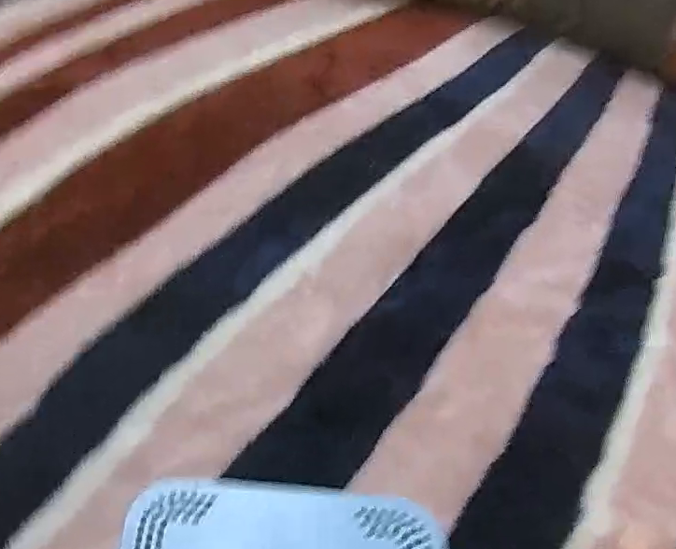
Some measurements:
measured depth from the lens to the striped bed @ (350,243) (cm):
24
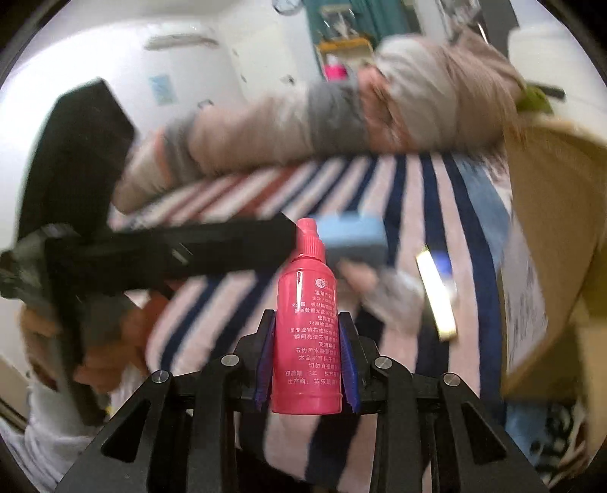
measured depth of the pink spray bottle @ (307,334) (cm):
9
